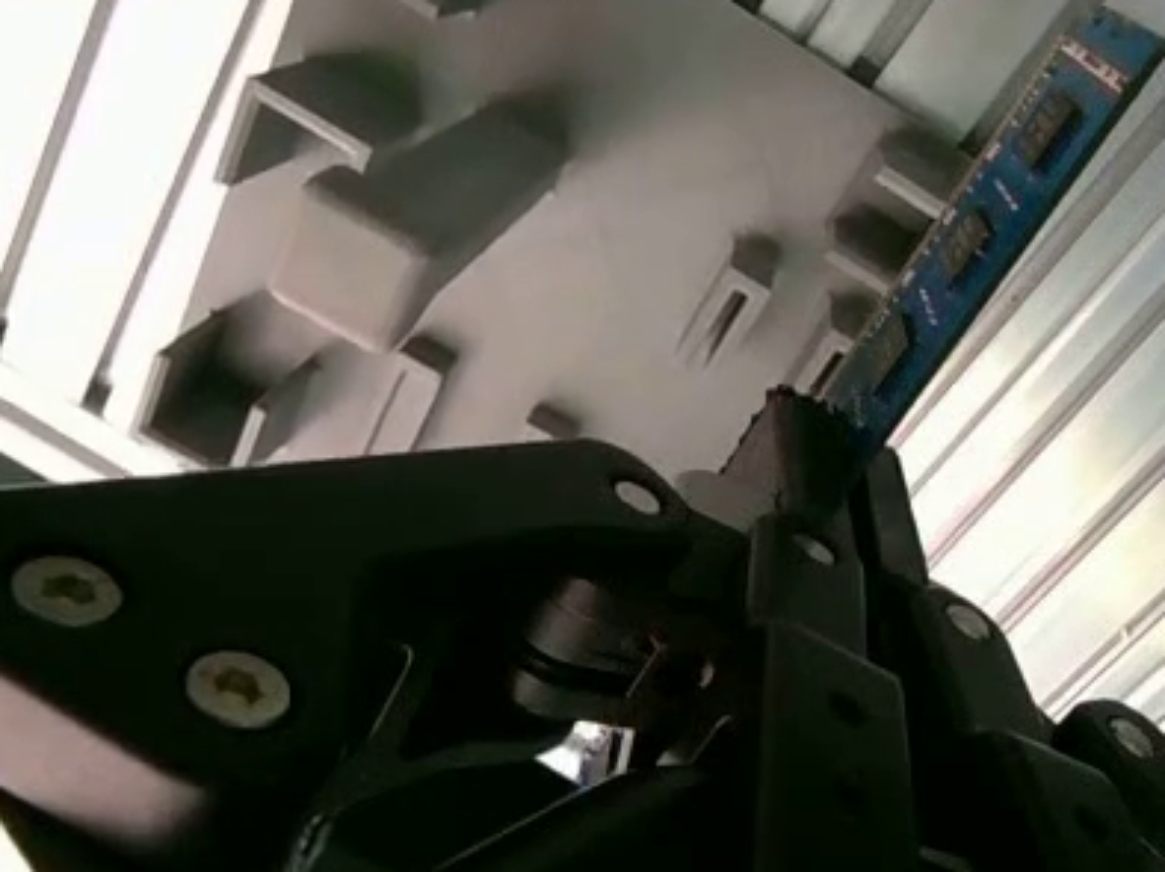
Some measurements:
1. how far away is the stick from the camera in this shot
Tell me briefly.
It's 151mm away.
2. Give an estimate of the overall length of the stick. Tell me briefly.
It's about 60mm long.
